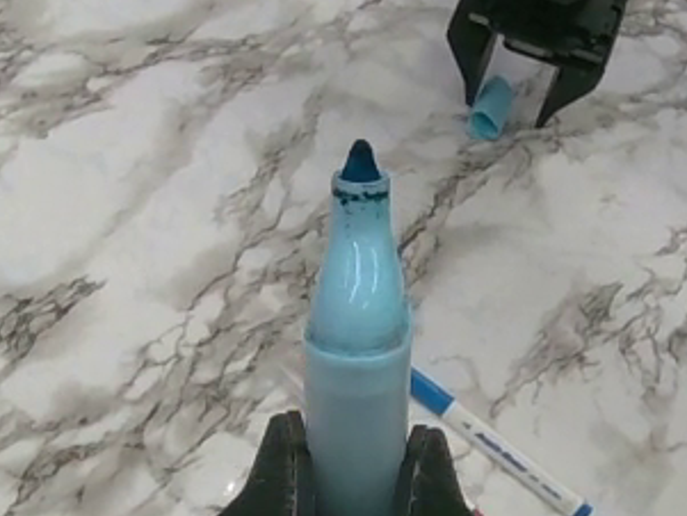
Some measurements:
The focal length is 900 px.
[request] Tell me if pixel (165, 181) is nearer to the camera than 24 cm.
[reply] Nope
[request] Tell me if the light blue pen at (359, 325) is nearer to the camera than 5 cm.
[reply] Nope
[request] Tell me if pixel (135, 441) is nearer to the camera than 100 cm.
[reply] Yep
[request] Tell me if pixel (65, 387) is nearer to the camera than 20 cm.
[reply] Nope
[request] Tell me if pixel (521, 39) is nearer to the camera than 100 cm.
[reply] Yep
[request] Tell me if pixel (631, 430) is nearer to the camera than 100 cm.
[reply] Yep
